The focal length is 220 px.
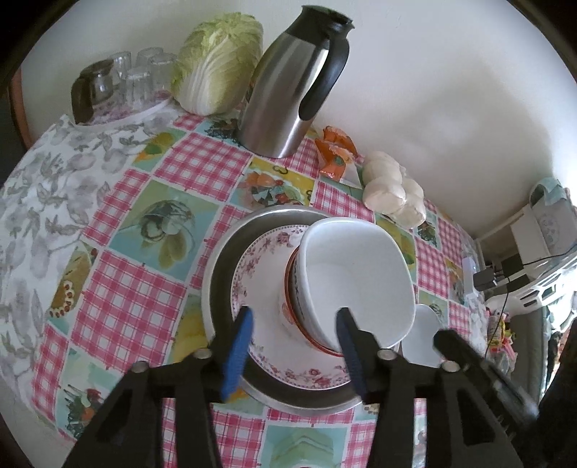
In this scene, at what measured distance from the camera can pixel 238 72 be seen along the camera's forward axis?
25.9 cm

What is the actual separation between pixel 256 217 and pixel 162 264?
4.83 inches

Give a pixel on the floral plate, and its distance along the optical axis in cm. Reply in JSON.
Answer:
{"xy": [260, 259], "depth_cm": 23.1}

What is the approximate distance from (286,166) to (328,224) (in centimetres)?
24.1

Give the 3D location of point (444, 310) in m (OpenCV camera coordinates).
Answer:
(0.329, 0.123, 0.384)

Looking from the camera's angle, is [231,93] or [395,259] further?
[231,93]

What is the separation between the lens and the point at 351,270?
8.16 inches

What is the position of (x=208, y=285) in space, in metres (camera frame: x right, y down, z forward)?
(-0.071, 0.028, 0.179)

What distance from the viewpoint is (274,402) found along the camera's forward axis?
152 millimetres

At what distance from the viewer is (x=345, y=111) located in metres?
0.42

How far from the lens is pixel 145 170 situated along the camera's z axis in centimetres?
25.5

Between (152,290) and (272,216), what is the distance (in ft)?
0.53

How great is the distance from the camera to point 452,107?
1.078 feet

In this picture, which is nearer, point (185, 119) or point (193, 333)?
point (193, 333)

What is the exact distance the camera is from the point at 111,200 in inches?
8.63

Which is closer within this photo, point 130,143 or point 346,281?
point 346,281

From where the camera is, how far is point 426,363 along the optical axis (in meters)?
0.27

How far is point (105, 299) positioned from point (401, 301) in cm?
30.4

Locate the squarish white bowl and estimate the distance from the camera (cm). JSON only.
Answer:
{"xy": [355, 277], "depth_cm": 20.6}
